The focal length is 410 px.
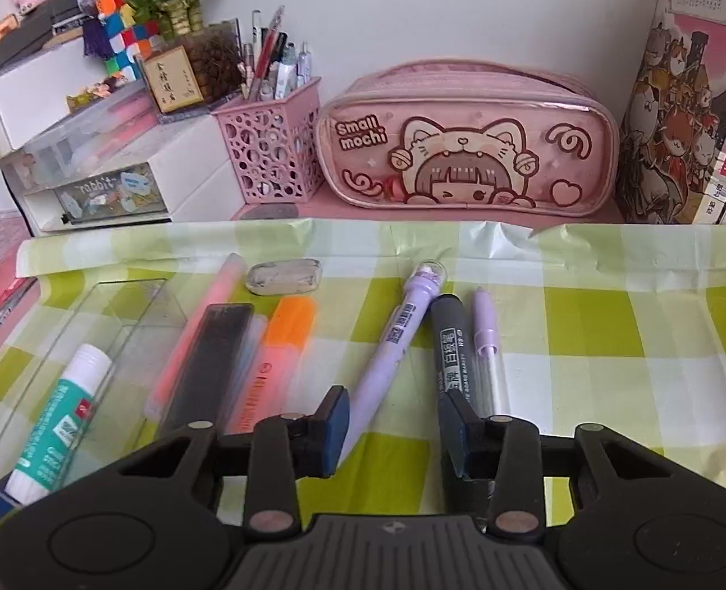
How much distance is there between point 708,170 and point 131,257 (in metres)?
0.401

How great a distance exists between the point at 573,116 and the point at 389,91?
0.408 feet

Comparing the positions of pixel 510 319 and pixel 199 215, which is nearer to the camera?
pixel 510 319

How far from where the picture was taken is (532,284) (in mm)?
240

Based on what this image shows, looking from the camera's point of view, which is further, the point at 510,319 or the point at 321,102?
the point at 321,102

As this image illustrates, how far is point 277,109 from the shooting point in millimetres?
306

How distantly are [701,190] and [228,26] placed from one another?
388mm

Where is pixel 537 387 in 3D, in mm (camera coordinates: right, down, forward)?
(84, 45, 187)

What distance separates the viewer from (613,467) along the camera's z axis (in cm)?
6.3

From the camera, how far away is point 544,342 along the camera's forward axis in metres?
0.206

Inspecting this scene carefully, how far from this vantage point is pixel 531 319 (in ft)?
0.722

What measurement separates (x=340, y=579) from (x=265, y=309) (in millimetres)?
232

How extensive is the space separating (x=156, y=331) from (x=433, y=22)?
0.319m

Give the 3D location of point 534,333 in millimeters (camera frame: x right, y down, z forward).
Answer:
(92, 21, 213)

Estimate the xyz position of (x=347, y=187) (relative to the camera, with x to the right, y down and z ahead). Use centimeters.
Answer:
(-1.2, -8.5, 32.2)

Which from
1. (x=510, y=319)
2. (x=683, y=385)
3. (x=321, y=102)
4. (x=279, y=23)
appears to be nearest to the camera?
(x=683, y=385)

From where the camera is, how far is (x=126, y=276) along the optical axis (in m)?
0.326

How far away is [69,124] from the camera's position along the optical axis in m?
0.248

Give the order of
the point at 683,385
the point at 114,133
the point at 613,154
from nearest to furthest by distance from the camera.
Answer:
the point at 683,385, the point at 613,154, the point at 114,133

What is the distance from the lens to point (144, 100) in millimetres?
324

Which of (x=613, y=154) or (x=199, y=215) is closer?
(x=613, y=154)

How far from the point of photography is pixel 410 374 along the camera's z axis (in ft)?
0.682

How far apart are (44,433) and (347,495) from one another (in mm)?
173
